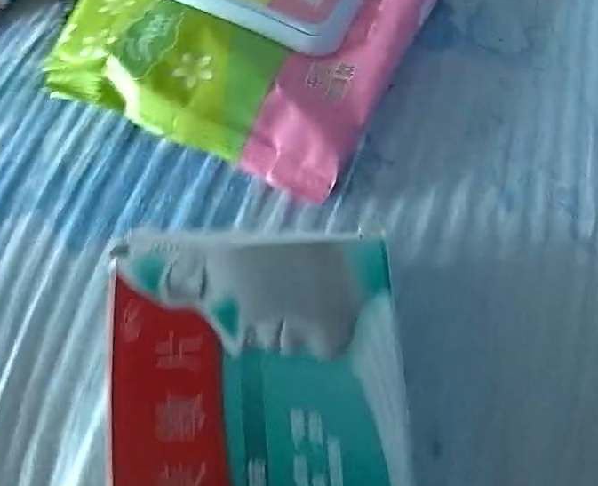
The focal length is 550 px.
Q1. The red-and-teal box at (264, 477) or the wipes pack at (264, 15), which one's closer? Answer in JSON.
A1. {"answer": "red-and-teal box"}

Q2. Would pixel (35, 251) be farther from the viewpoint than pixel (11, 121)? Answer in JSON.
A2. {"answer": false}

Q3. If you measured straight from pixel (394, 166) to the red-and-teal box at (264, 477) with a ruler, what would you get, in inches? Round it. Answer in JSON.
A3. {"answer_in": 4}

